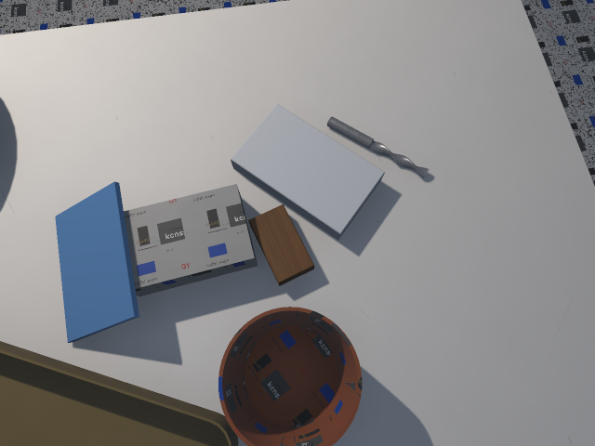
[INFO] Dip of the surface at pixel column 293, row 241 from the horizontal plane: 0°
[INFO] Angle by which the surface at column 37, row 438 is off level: 0°
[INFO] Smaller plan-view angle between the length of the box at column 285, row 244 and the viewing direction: 27°
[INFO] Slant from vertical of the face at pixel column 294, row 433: 7°
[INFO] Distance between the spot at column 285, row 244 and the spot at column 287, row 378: 4in
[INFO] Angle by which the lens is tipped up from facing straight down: 17°
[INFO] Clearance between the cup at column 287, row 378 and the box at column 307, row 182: 3in
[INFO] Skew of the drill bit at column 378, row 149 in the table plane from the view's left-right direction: 32°
